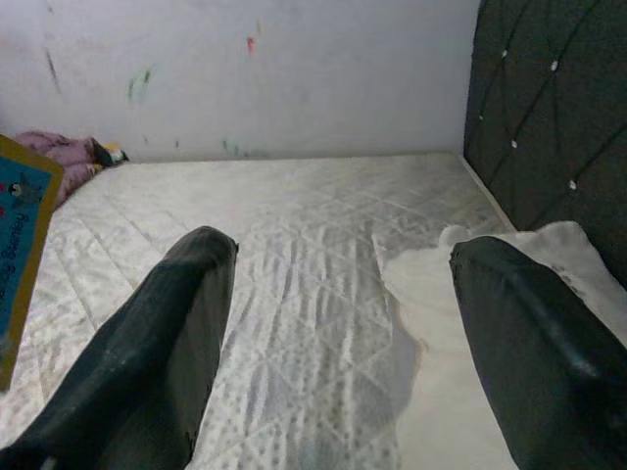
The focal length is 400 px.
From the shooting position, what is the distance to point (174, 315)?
6.4cm

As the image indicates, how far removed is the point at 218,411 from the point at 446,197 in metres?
0.794

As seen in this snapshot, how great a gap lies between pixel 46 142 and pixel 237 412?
142.8 centimetres

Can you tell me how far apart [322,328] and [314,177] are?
67.9cm

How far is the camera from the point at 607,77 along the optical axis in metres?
0.577

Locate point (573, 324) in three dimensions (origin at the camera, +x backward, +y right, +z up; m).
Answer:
(-0.064, 0.042, -0.015)

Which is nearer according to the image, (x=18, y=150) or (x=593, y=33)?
(x=18, y=150)

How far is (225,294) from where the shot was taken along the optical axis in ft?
0.303

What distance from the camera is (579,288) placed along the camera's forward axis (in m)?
0.474

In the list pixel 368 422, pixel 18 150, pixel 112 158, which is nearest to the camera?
pixel 18 150

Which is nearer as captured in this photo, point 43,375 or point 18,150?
point 18,150

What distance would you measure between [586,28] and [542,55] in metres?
0.140

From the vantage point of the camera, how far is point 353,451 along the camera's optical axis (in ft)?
1.633

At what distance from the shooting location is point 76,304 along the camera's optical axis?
0.792 metres

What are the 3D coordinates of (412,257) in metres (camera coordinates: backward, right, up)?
(-0.661, 0.168, -0.043)

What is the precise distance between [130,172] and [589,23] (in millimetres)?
1362

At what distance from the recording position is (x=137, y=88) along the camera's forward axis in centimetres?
142.0

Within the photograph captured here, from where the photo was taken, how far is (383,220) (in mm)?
997

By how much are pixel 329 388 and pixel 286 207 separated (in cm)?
60.9

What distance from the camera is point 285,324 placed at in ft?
2.295

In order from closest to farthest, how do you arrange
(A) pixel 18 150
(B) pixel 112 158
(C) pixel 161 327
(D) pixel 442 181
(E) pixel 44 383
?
(C) pixel 161 327 < (A) pixel 18 150 < (E) pixel 44 383 < (D) pixel 442 181 < (B) pixel 112 158

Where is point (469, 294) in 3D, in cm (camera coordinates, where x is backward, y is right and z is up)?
(-9.6, 3.8, -1.5)

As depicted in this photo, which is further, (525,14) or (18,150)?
(525,14)
